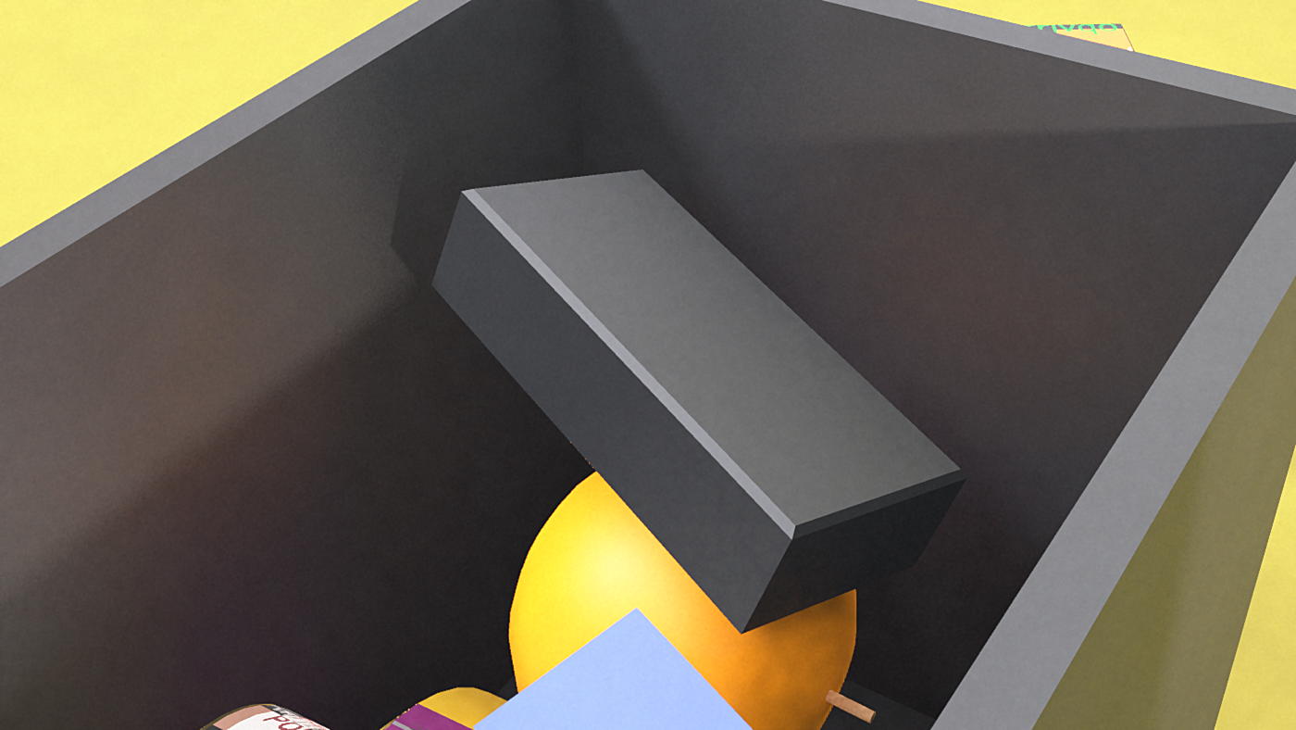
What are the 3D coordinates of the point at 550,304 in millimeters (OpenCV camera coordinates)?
(-19, -12, 314)

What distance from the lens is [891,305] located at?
15.68 inches

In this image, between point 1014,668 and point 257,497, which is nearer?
point 1014,668

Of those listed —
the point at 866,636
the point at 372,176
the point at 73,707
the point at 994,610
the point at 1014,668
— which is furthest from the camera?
the point at 866,636

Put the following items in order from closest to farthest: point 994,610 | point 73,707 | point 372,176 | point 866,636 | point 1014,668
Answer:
point 1014,668 → point 73,707 → point 372,176 → point 994,610 → point 866,636

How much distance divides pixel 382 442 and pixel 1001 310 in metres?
0.152

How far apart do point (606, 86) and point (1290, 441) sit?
0.607 feet

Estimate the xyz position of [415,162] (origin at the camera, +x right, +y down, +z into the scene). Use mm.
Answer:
(-53, -46, 369)

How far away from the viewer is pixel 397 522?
411 mm

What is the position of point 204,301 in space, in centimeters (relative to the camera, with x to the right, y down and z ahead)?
(-9.0, -1.3, 32.5)

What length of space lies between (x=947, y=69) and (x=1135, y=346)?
76 millimetres

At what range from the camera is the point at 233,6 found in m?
0.882

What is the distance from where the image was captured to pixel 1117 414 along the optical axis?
1.239ft

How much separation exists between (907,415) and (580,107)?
0.117 m

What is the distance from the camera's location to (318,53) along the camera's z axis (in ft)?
2.736

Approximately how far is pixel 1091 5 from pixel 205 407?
643 millimetres

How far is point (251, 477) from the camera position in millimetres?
355

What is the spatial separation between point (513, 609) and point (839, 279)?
12.5cm

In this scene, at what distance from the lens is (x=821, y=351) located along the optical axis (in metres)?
0.325

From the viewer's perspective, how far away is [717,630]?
0.309 meters

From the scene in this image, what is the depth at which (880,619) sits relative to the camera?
1.520 ft

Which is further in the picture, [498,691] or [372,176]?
[498,691]

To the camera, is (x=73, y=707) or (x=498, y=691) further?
(x=498, y=691)
